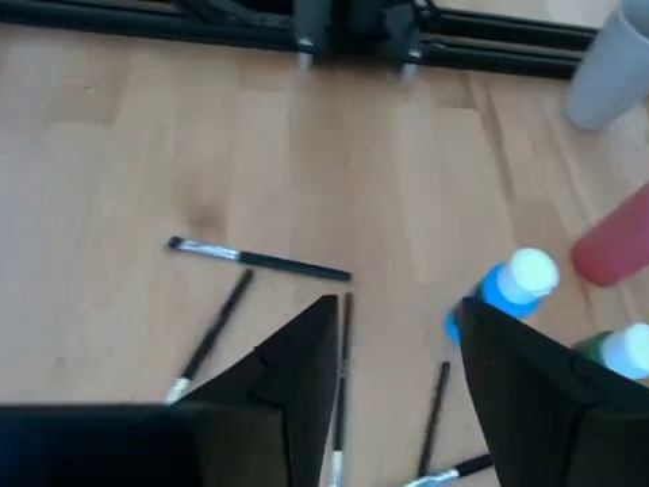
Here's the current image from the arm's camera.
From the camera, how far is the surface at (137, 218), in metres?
Around 0.330 m.
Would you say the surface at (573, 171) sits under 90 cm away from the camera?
yes
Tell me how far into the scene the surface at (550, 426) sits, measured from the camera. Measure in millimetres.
Around 63 mm.
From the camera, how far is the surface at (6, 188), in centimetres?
33.1 cm.
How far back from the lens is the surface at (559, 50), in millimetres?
It's about 487 mm away.
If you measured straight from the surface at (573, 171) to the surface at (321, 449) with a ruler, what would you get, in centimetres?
I get 41.6 cm.
